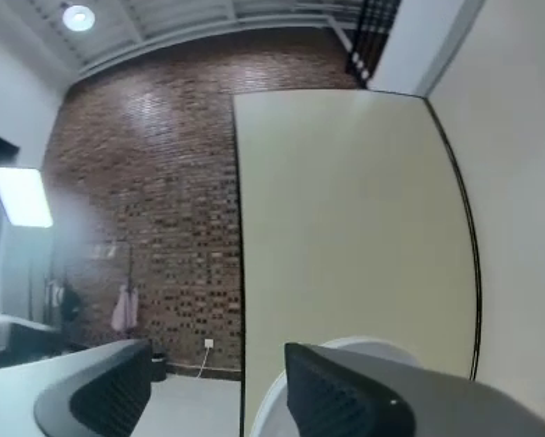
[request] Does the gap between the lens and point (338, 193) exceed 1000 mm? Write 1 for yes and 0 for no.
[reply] 0
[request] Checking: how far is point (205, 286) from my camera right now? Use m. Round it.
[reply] 1.98
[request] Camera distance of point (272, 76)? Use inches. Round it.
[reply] 111
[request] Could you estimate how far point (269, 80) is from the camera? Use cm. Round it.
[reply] 280
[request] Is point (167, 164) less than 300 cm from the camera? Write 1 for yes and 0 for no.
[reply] 1
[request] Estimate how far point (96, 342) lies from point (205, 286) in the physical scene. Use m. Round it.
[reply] 1.63
